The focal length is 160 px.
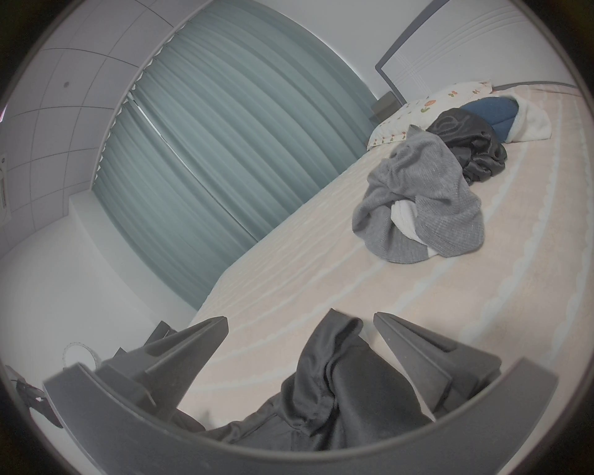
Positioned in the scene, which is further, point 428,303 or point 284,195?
point 284,195

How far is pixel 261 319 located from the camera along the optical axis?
0.340 m

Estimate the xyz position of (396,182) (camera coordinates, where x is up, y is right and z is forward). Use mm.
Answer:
(87, 157, 220)

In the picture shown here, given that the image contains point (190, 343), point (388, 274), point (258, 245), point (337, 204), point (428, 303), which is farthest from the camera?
point (258, 245)

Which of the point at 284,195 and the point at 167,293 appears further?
the point at 167,293

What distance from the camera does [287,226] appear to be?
2.990 feet

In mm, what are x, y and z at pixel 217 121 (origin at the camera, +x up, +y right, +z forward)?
(1025, -695, 1131)

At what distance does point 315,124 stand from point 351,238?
48.74 inches

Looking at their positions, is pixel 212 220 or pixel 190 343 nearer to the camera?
pixel 190 343

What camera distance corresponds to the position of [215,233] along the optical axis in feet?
5.126

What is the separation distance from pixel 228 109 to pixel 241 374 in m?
1.683

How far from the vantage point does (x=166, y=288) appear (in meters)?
1.885

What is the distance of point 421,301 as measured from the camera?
0.458 feet

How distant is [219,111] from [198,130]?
0.264 m

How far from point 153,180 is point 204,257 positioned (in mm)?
1056

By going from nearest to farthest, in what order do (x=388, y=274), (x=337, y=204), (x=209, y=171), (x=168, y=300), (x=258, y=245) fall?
(x=388, y=274) → (x=337, y=204) → (x=258, y=245) → (x=209, y=171) → (x=168, y=300)

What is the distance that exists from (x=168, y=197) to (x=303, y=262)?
70.30 inches

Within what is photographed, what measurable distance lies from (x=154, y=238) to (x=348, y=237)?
2294mm

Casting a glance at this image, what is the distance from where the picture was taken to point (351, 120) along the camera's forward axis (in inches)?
45.49

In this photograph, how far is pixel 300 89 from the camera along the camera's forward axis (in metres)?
1.031

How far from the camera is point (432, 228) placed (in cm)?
14.7

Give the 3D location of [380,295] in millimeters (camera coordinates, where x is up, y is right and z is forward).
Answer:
(-74, 108, 186)

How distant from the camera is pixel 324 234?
458 millimetres
